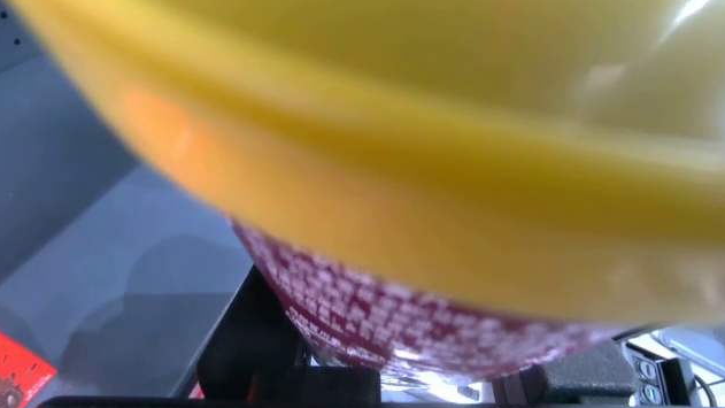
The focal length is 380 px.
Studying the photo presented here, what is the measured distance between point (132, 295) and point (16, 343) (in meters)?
0.06

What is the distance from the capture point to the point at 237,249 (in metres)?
0.29

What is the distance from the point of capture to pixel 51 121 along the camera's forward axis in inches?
12.66

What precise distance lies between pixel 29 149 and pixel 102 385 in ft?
0.68

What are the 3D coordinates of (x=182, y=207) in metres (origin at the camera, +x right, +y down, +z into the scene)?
(-0.147, 0.003, 0.304)

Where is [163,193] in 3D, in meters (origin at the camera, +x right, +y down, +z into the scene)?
(-0.163, -0.008, 0.307)

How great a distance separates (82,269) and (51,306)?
2.8 centimetres

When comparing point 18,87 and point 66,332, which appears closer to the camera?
point 66,332

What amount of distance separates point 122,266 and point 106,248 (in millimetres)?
19

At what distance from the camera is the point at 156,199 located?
30.2 cm

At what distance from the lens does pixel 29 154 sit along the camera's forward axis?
29.6cm

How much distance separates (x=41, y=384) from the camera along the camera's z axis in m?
0.20

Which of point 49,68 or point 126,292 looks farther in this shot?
point 49,68

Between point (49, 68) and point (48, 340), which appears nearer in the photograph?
point (48, 340)

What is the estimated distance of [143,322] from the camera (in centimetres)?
24.2

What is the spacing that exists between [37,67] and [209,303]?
11.55 inches

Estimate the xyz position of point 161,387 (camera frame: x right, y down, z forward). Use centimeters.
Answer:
(-12.0, 11.0, 22.1)

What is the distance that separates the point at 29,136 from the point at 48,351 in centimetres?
19.0

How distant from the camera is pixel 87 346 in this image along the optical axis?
22.5 cm

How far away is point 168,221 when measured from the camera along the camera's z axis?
29.3 cm

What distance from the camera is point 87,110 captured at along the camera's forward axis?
339 millimetres
